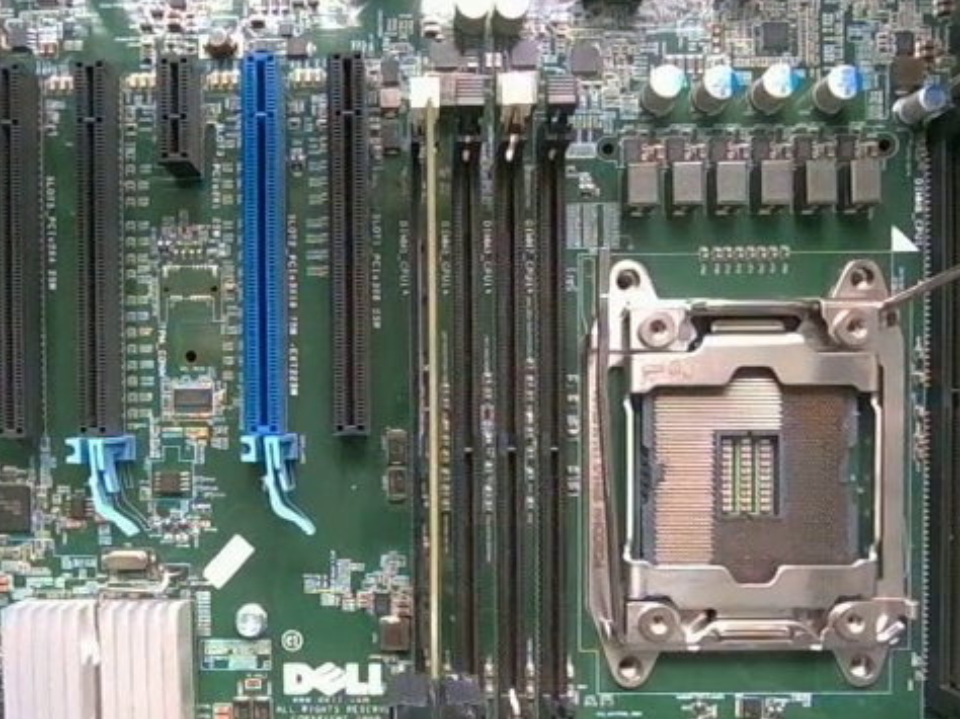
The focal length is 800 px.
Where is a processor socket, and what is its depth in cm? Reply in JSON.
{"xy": [748, 422], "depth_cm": 19.0}
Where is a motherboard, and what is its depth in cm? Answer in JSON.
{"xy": [432, 325], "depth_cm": 16.6}
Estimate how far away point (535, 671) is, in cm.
19.3
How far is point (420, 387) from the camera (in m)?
0.189
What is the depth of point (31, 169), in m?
0.195
